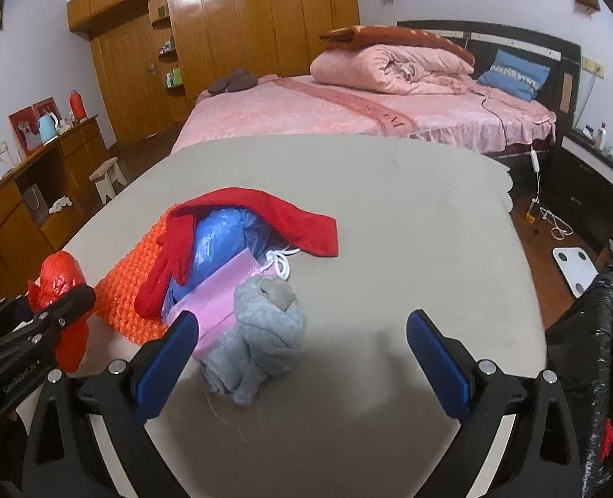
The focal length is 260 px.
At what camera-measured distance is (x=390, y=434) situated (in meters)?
0.103

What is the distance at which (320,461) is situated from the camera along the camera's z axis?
0.096 metres

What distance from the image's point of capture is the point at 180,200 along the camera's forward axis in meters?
0.293

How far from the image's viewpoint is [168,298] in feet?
0.454

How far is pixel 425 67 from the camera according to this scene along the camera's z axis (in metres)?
0.852

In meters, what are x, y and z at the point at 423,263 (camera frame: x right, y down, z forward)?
(0.090, 0.012, 0.184)

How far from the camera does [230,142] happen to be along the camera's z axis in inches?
16.25

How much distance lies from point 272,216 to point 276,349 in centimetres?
9.7

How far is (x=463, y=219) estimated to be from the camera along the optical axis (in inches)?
8.51

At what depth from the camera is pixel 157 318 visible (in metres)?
0.149

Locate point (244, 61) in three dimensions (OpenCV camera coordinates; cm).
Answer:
(-72.1, -218.9, 236.9)

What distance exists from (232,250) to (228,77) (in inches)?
76.63

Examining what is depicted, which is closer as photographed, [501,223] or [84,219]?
[501,223]

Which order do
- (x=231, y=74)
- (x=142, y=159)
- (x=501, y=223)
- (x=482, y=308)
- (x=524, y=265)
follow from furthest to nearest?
(x=142, y=159) > (x=231, y=74) > (x=501, y=223) > (x=524, y=265) > (x=482, y=308)

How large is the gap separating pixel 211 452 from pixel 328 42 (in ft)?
4.841

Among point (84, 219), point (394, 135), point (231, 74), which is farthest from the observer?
point (231, 74)

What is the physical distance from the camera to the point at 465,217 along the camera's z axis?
21.9 centimetres

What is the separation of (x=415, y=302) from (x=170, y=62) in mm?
3527

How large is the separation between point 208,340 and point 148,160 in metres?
2.701

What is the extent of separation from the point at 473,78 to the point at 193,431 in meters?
2.143

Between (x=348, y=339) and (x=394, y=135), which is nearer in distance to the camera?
(x=348, y=339)

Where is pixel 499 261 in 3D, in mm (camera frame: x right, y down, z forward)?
(164, 12, 175)

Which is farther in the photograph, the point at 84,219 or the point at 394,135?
the point at 84,219
